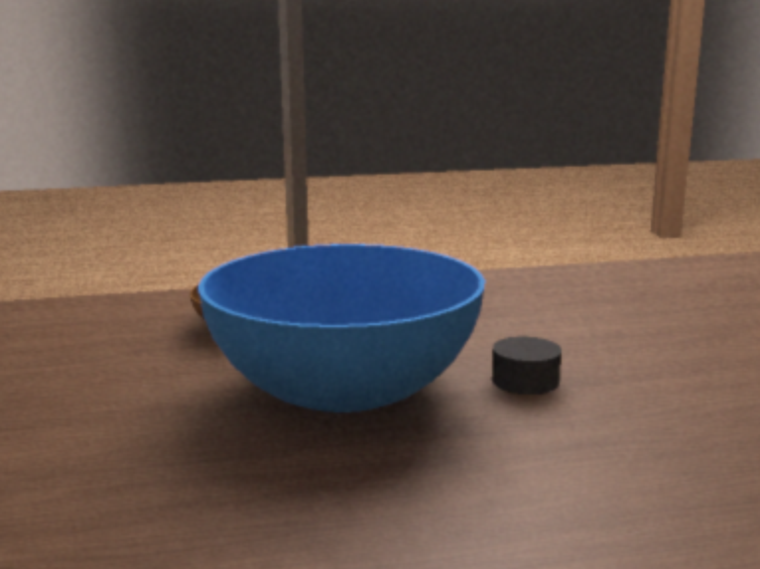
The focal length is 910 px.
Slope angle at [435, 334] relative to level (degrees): 81°
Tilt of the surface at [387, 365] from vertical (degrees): 21°
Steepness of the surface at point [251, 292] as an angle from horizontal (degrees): 72°
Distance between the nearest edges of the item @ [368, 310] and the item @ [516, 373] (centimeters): 2.1 centimetres
